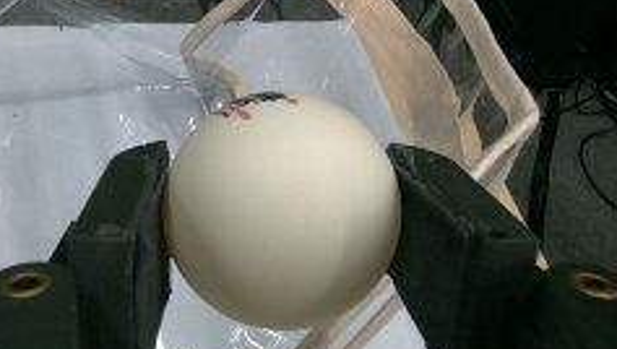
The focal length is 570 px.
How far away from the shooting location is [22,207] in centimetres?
31.1

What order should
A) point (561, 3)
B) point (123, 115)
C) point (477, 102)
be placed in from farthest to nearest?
point (561, 3)
point (123, 115)
point (477, 102)

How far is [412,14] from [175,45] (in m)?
0.18

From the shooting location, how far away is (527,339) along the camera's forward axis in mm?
75

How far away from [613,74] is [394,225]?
1.83 meters

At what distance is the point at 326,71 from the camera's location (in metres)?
0.46

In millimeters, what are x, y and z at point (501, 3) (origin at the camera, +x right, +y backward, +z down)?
(490, -1523, -442)

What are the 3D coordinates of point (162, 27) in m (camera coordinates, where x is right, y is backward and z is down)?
(-0.107, -0.401, -0.108)

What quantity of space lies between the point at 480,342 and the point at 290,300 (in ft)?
0.08

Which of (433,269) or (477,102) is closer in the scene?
(433,269)

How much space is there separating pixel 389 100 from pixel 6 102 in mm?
288

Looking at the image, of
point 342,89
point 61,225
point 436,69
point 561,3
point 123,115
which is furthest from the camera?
point 561,3

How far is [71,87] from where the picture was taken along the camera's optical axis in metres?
0.36

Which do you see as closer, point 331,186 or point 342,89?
point 331,186

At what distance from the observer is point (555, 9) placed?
145.1 centimetres

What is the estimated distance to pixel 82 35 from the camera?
0.38m

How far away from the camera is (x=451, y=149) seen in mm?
241

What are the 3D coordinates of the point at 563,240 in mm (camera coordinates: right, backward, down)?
(571, -1379, 149)

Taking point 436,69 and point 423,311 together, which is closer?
point 423,311

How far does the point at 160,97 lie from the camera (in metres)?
0.38

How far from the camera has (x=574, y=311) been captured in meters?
0.07

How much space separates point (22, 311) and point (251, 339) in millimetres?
285

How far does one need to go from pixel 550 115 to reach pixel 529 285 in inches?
63.62
